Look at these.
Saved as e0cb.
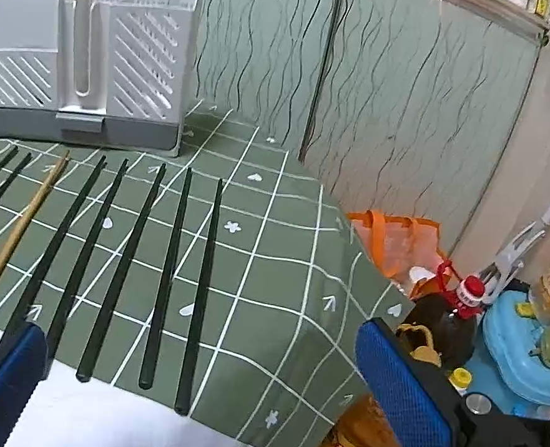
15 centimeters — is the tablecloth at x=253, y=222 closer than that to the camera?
No
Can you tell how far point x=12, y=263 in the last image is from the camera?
23.2 centimeters from the camera.
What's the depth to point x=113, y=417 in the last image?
17.6 centimeters from the camera.
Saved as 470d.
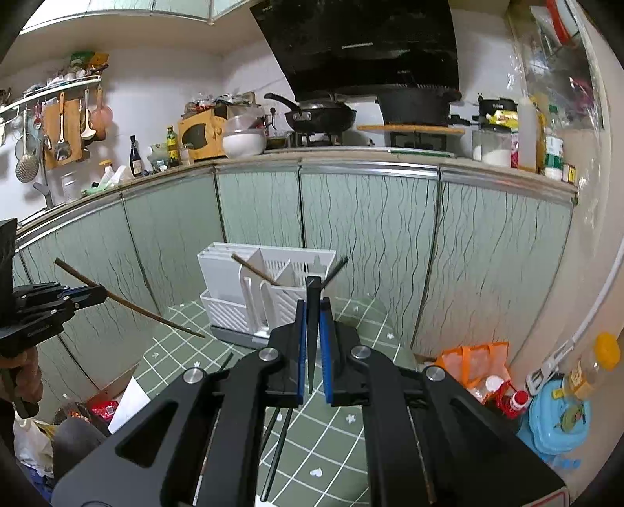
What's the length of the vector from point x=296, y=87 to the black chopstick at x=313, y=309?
My estimate is 137.9 centimeters.
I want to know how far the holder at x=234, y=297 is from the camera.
The holder at x=234, y=297 sits about 40.8 centimeters away.
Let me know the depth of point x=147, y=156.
The camera is 110.9 centimeters from point x=147, y=156.
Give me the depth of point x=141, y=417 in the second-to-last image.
Its depth is about 18.1 centimeters.
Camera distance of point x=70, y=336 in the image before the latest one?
It's about 20.6 centimeters away.
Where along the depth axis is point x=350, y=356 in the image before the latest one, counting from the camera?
It's 31.2 centimeters away.
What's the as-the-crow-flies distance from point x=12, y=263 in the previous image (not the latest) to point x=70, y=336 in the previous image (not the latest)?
8.2 centimeters or so.
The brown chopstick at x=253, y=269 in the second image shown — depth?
Around 32.3 centimeters.
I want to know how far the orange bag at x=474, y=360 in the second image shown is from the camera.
Somewhere near 54.2 centimeters.
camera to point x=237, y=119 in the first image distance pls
Somewhere near 52.4 centimeters.
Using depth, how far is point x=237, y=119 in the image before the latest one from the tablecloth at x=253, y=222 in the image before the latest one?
That's roughly 23.3 centimeters.
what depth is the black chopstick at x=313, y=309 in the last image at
It's 11.6 centimeters away.
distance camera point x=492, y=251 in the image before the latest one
72.0 centimeters from the camera.
